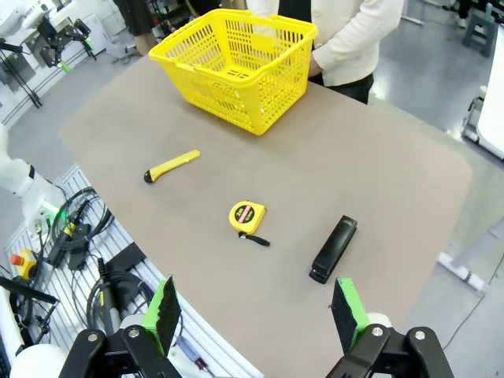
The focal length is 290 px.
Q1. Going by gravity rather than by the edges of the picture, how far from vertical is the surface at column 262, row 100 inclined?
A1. 10 degrees

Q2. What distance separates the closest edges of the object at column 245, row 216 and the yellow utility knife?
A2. 182 mm

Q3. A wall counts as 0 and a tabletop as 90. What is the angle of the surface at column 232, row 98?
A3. 7 degrees

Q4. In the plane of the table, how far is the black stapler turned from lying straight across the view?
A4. 54 degrees

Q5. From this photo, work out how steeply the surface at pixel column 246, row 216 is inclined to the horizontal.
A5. 1 degree

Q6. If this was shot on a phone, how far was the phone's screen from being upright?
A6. 56 degrees

